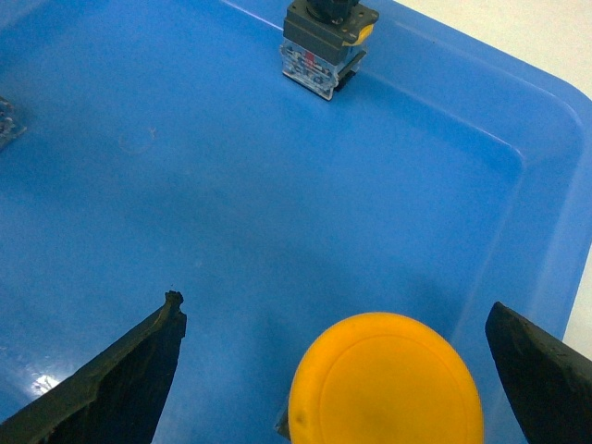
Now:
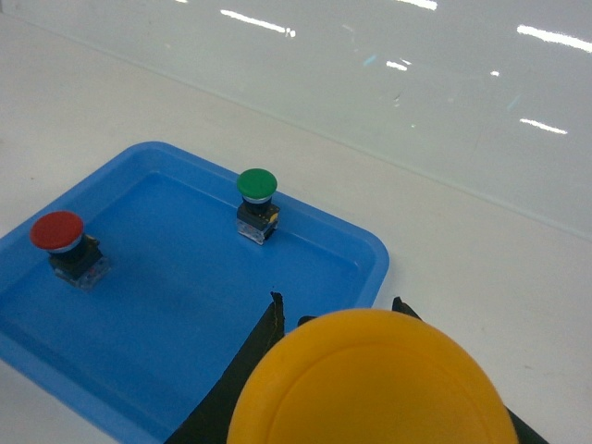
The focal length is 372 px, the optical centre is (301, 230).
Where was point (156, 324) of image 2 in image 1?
[109, 244]
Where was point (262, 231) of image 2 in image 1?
[335, 67]
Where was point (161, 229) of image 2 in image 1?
[134, 60]
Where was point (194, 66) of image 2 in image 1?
out of view
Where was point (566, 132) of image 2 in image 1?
out of view
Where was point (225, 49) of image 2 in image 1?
out of view
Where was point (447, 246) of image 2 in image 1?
out of view
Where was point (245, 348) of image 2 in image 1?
on the gripper
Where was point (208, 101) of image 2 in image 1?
out of view
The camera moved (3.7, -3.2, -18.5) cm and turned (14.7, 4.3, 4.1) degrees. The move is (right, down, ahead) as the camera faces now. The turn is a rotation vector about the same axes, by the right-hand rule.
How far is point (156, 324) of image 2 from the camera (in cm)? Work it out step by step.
Same point in image 1: (109, 244)
Lens distortion: small
With the camera's turn undone = (109, 244) rotated by (-14.7, -4.3, -4.1) degrees = (66, 362)
Disparity in x = 66 - 156 = -90 px
Pixels from centre = 66 - 301 = -235 px
Depth = (focal length * move right - pixels from centre * move ahead) / disparity = (372 * 3.7 - (-235) * (-18.5)) / (-90) = (1376.4 - 4347.5) / (-90) = -2971.1 / (-90) = 33.0 cm
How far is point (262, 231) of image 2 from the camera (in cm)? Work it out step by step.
Same point in image 1: (335, 67)
Lens distortion: small
With the camera's turn undone = (335, 67) rotated by (-14.7, -4.3, -4.1) degrees = (298, 171)
Disparity in y = 171 - 231 = -60 px
Pixels from centre = 171 - 230 = -59 px
Depth = (focal length * move down - pixels from centre * move ahead) / disparity = (372 * (-3.2) - (-59) * (-18.5)) / (-60) = (-1190.4 - 1091.5) / (-60) = -2281.9 / (-60) = 38.0 cm
